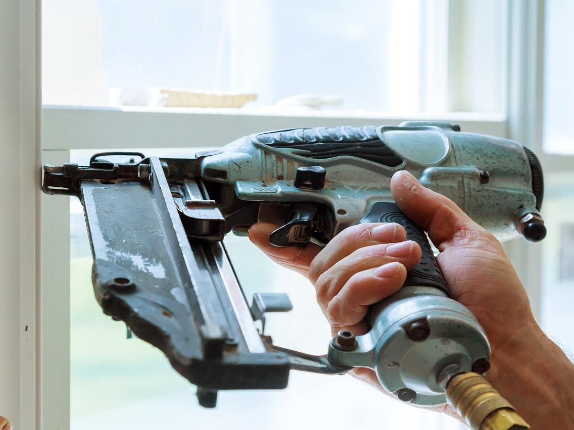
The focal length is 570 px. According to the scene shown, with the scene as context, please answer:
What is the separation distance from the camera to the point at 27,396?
0.57 metres

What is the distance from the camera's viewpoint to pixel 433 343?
39cm

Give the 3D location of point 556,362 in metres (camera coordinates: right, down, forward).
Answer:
(0.29, 0.16, 0.60)

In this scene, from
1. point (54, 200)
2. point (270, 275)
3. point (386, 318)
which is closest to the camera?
point (386, 318)

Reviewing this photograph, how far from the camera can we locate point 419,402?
43 centimetres

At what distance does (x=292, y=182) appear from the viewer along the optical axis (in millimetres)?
570

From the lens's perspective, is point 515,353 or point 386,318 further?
point 515,353

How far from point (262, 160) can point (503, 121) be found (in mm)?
756

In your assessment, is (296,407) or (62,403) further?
(296,407)

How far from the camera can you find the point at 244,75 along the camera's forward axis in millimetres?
947

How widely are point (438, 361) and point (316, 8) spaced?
0.80 m

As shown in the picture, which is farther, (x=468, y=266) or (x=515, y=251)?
(x=515, y=251)

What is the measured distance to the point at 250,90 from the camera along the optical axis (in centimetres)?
96

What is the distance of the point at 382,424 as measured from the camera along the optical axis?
1145 millimetres

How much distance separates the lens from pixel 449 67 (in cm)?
120

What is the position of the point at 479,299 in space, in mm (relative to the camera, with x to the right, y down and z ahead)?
(202, 89, 595)

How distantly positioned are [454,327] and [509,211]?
0.97 feet

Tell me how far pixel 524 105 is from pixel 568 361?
2.21 feet

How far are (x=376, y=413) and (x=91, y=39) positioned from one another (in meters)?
0.85

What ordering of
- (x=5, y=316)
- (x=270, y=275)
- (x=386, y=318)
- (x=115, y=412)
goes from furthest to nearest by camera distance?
(x=270, y=275) → (x=115, y=412) → (x=5, y=316) → (x=386, y=318)

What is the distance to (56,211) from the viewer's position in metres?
0.68

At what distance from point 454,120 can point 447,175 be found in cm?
46

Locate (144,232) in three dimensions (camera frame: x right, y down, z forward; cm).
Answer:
(-10, 1, 41)
